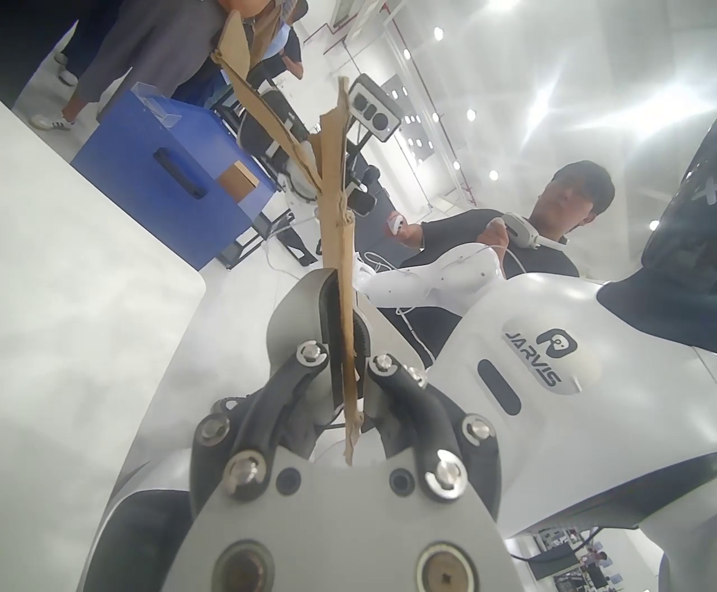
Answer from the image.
> What's the minimum gripper opening that fits around the cardboard at pixel [237, 179]?
3 inches
